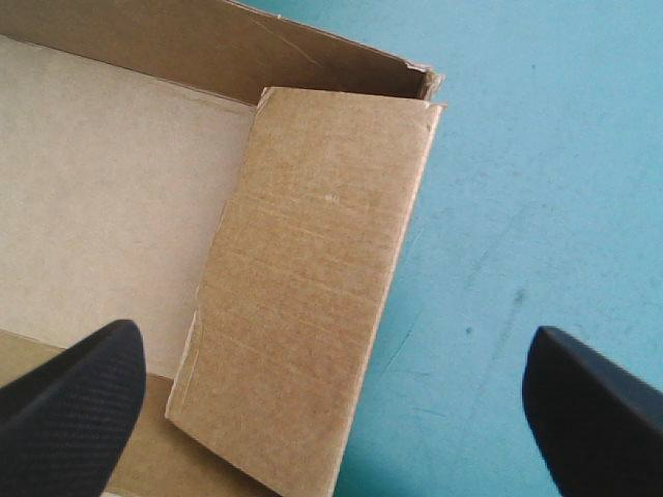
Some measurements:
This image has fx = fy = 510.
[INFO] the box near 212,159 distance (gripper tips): 22.4cm
